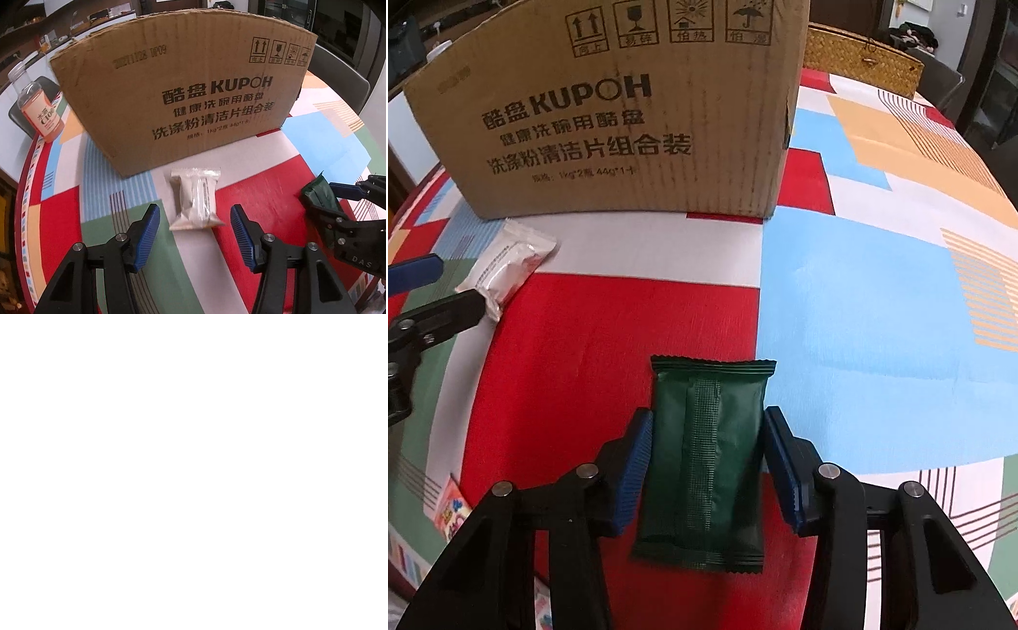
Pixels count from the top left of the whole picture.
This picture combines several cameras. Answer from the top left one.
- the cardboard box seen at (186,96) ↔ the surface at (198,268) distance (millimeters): 145
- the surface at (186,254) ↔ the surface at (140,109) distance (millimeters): 129
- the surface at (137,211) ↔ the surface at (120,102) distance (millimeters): 109
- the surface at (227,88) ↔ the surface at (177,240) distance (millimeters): 141
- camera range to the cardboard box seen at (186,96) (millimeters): 112
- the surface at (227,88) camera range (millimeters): 118
